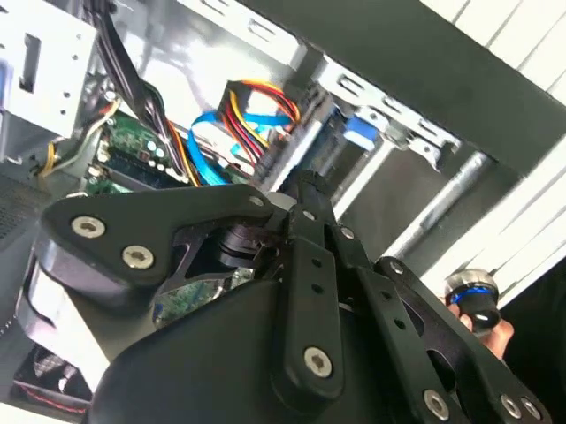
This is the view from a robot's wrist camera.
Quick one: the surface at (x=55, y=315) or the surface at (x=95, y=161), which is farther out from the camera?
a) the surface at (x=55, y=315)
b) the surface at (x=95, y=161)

b) the surface at (x=95, y=161)

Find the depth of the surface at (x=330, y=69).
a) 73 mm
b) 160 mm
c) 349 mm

b) 160 mm

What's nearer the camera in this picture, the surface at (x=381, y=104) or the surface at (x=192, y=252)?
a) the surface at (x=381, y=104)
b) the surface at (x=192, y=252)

b) the surface at (x=192, y=252)

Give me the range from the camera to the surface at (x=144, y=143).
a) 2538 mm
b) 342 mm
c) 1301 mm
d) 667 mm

b) 342 mm

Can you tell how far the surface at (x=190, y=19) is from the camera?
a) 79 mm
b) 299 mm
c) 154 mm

b) 299 mm

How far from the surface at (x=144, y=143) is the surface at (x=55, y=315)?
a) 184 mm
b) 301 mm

b) 301 mm

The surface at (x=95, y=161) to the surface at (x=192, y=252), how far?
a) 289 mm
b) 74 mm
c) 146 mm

a) 289 mm

